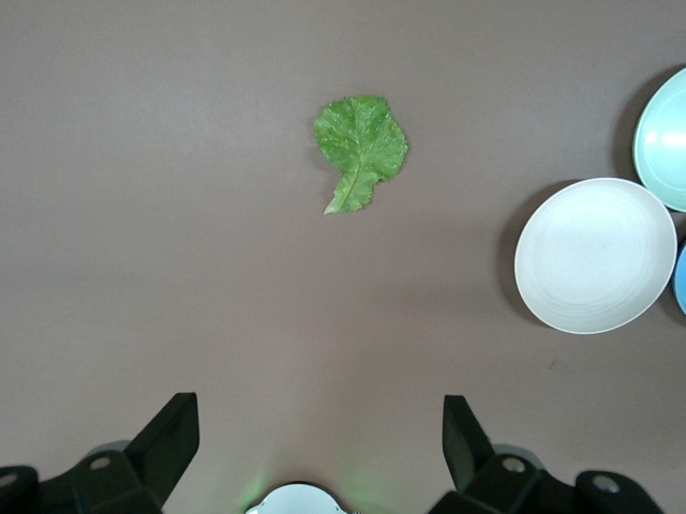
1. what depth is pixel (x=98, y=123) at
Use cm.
57.5 centimetres
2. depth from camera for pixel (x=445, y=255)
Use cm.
61.0 centimetres
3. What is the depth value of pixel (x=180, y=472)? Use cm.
13.7 centimetres
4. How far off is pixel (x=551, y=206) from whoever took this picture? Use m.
0.575 metres
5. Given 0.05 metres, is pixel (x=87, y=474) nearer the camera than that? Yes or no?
no
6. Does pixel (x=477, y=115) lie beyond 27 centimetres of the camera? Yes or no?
yes
